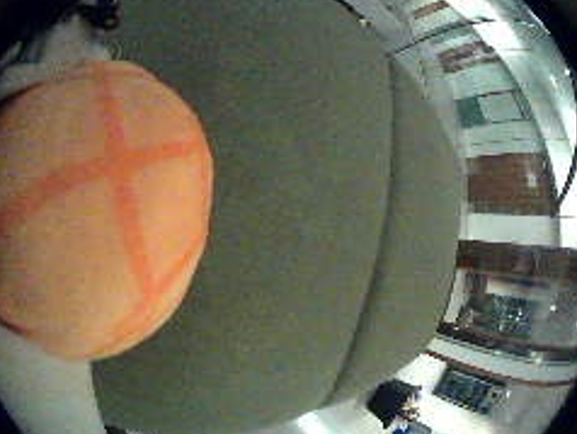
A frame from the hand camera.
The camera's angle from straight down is 31 deg.
